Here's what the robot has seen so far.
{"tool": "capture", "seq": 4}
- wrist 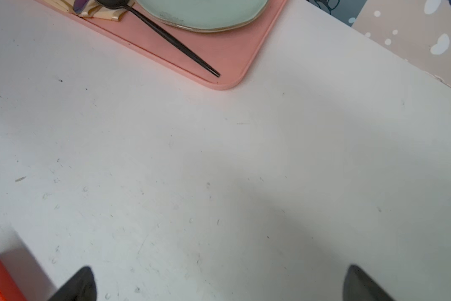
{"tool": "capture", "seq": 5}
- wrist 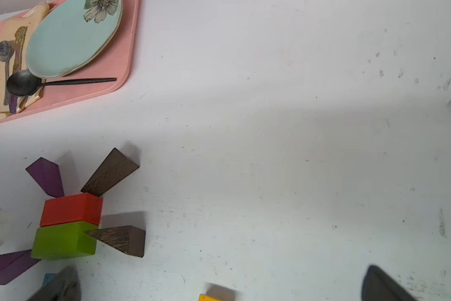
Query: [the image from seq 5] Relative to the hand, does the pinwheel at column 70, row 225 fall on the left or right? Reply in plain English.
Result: Left, that's it.
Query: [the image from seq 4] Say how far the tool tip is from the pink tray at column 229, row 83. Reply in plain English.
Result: approx 24.2cm
